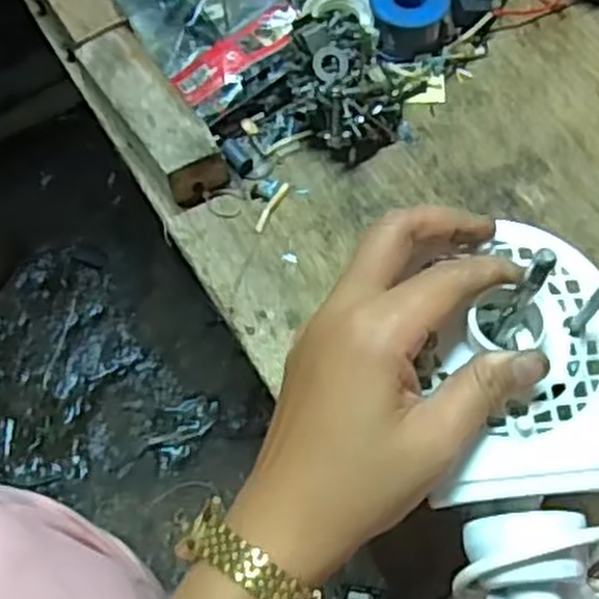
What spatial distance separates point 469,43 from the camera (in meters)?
0.546

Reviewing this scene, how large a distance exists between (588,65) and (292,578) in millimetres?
411

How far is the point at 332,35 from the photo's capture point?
492mm

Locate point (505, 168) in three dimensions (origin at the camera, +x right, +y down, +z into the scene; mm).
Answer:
(132, -84, 513)

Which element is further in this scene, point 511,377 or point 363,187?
point 363,187

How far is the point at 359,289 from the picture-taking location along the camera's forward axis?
31.9cm

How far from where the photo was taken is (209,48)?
0.534 meters

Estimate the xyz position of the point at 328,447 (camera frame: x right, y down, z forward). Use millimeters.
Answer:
(11, 53, 299)

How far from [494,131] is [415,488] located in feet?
0.984

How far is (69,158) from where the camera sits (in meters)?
0.918

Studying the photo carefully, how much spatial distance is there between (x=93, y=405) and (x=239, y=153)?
0.389 meters

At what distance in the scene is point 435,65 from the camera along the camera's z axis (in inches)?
21.20

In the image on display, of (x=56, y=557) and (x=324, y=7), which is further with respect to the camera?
(x=324, y=7)

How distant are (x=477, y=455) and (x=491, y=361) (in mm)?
37

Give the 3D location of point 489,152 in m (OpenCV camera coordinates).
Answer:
(0.123, -0.096, 0.519)

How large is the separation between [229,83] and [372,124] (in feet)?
0.322

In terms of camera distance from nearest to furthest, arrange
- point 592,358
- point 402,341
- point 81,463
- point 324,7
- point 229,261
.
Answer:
point 402,341
point 592,358
point 229,261
point 324,7
point 81,463

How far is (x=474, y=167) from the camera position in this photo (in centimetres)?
51.5

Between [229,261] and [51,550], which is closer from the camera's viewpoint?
[51,550]

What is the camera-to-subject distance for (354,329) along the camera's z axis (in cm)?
30.1

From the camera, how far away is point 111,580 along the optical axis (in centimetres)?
36.2

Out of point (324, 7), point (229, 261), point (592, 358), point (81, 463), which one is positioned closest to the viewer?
point (592, 358)
